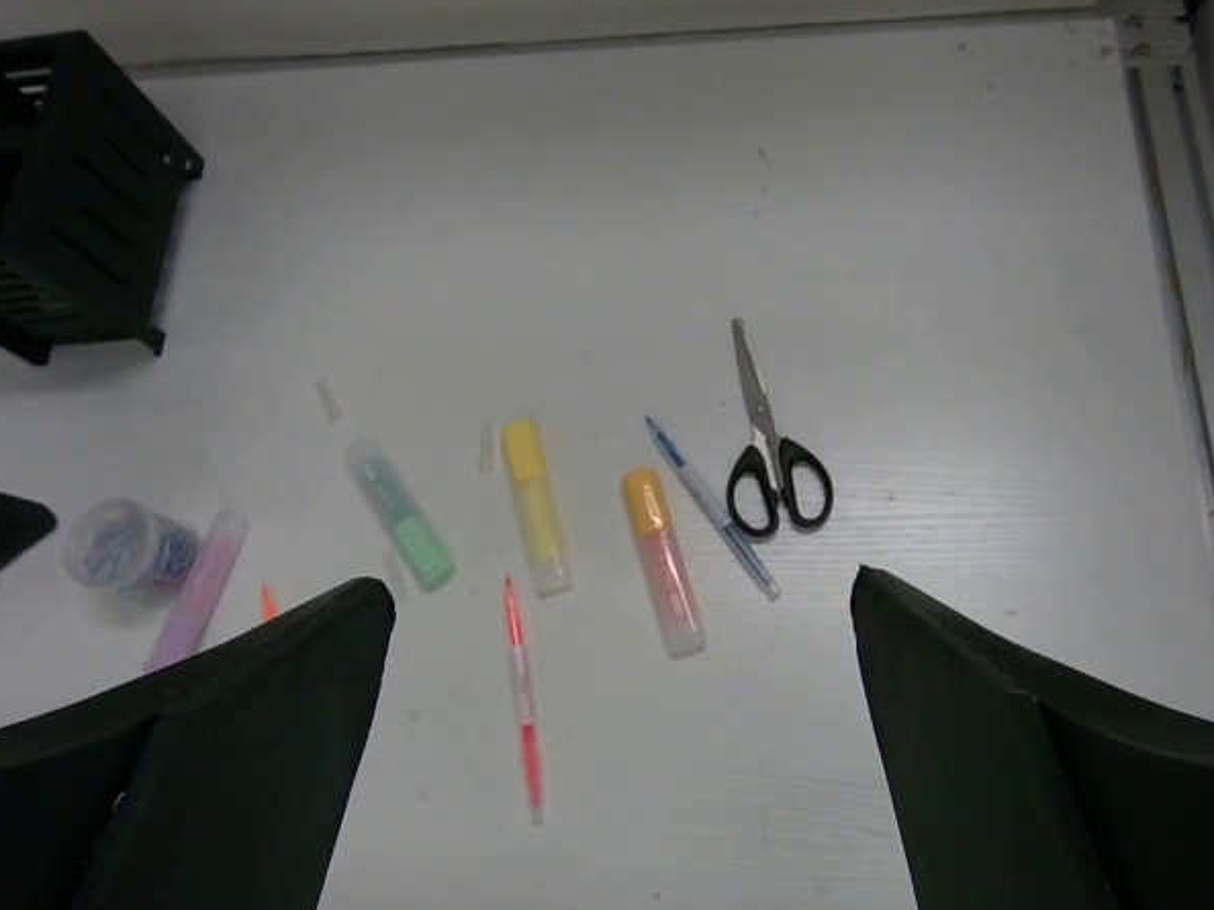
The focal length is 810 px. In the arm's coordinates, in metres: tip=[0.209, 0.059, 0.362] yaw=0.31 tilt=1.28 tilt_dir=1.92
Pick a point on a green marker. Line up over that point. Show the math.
Green marker: pixel (372, 469)
Spot straight below the gripper: (725, 749)
Error right in the image: about -0.229 m
Error up in the image: about 0.185 m
Image right, in the arm's axes = (cos(yaw), sin(yaw)) = (cos(0.31), sin(0.31)) = (0.952, 0.305)
Image up, in the arm's axes = (-sin(yaw), cos(yaw)) = (-0.305, 0.952)
Move = error right * image right + error up * image up = -0.229 * (0.952, 0.305) + 0.185 * (-0.305, 0.952) = (-0.274, 0.106) m
Target = tip + move = (0.209, 0.059) + (-0.274, 0.106) = (-0.065, 0.165) m
Length of the move = sqrt((-0.274)^2 + 0.106^2) = 0.294 m
Lined up before moving (within 0.02 m)? 0.294 >= 0.02, so no
